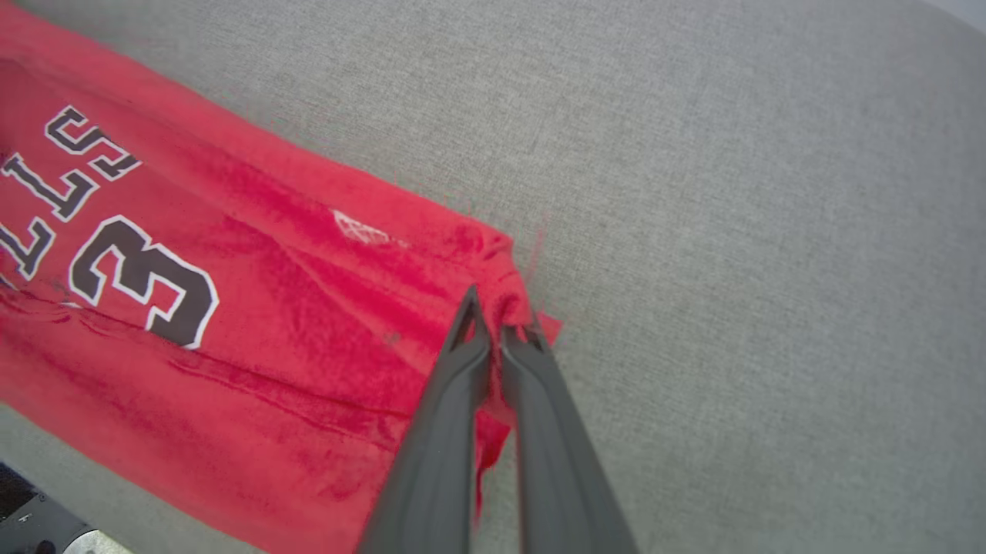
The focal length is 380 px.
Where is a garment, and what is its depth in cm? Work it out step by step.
Location: (237, 279)
Opposite edges: (118, 472), (275, 137)
Span in pixels = √((275 - 118)² + (472 - 137)²) = 370 px
Actual span ≈ 16.5 cm
Depth = focal length · actual span / span in pixels = 380 · 16.5 / 370 = 16.9 cm
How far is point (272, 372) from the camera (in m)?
0.159
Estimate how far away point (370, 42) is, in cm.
20.0
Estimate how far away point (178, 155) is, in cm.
17.8
